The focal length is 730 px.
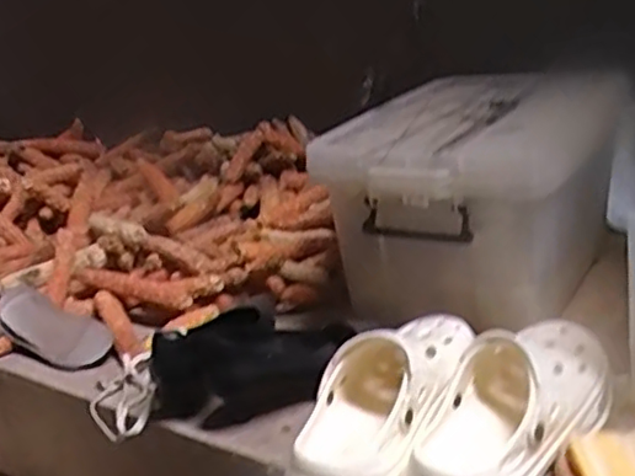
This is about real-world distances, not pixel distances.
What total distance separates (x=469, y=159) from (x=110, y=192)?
0.830 meters

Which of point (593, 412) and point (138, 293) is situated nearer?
point (593, 412)

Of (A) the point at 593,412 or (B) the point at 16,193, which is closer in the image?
(A) the point at 593,412

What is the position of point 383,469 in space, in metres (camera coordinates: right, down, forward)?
(0.057, 0.200, 0.632)

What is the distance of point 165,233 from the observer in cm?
111.6

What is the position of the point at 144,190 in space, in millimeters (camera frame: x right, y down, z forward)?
(-317, -88, 1348)

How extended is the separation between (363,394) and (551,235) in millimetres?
269

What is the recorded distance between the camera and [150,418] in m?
0.803

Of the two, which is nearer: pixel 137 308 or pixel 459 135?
pixel 459 135

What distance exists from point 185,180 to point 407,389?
0.784 meters

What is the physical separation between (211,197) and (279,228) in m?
0.147

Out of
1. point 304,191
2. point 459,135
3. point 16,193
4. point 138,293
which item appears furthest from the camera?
point 16,193

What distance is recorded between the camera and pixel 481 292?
0.810 meters

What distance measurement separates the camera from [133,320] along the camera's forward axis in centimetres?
102.8

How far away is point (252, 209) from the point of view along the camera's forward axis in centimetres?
122.4

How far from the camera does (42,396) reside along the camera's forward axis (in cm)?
91.9

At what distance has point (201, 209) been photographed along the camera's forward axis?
1146mm

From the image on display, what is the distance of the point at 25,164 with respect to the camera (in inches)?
64.02

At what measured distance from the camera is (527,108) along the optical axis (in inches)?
34.91

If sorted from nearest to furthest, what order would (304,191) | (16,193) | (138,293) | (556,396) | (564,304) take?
(556,396) < (564,304) < (138,293) < (304,191) < (16,193)

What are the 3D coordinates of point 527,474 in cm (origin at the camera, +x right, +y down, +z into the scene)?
(17.8, 20.0, 61.5)

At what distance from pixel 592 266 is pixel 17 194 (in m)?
0.951

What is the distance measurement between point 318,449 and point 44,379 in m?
0.438
